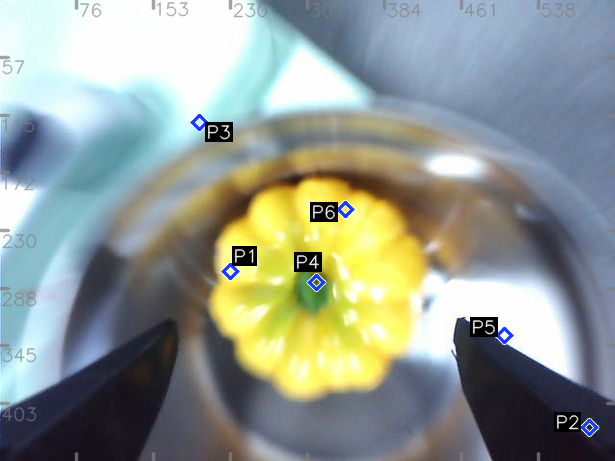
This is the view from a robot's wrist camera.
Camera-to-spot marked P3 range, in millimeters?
About 158 millimeters

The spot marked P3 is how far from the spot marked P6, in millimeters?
About 63 millimeters

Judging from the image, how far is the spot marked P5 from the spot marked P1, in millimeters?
About 142 millimeters

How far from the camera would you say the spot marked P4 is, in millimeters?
About 140 millimeters

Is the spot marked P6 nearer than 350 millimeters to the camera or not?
Yes

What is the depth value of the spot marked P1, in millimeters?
About 145 millimeters

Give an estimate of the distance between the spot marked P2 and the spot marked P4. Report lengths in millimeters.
About 84 millimeters

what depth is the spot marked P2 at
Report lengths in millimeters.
About 71 millimeters

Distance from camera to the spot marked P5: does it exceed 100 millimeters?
Yes

